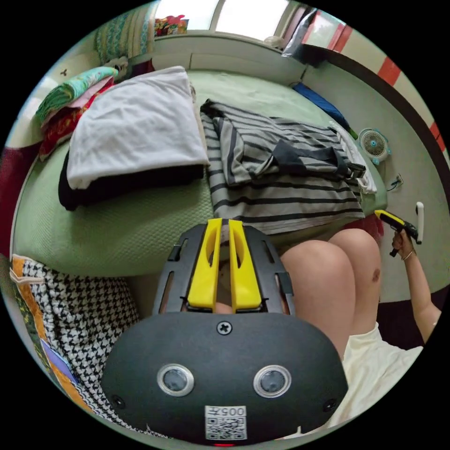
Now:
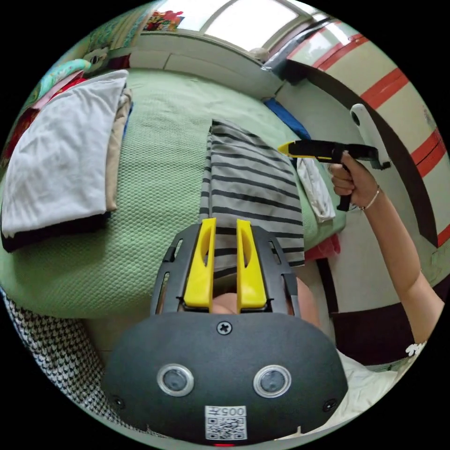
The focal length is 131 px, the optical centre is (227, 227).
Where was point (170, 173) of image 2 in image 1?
hidden
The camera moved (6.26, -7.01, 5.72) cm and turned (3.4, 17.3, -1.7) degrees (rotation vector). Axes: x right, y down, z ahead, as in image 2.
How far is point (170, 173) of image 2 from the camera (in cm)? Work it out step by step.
Same point in image 1: hidden, so can't triangulate
Estimated depth: about 20.5 cm
